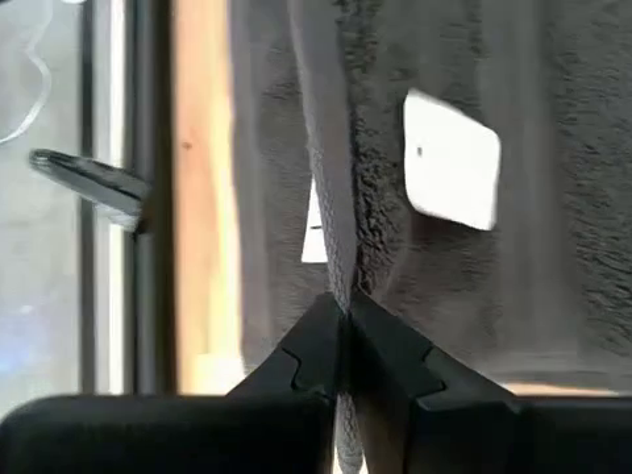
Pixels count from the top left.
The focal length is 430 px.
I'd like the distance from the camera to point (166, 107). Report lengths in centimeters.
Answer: 25.4
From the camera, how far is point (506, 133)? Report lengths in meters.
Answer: 0.187
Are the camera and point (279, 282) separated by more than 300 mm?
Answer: Nope.
